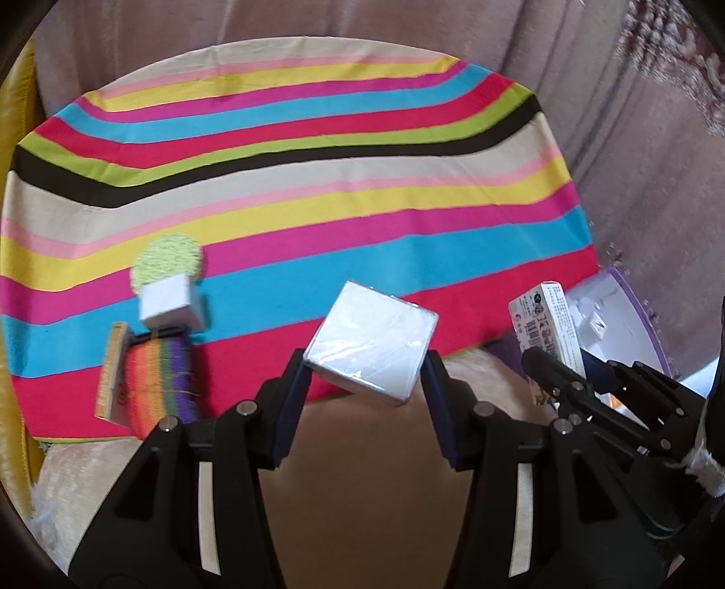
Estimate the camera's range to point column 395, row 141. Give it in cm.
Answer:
approximately 42.4 centimeters
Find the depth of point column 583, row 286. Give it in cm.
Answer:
approximately 29.6 centimeters
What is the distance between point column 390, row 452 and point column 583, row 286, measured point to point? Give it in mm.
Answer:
approximately 329 millimeters
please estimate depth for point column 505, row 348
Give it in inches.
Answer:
approximately 9.2 inches
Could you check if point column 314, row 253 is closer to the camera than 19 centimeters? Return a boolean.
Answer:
false
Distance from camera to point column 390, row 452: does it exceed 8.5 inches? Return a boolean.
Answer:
false
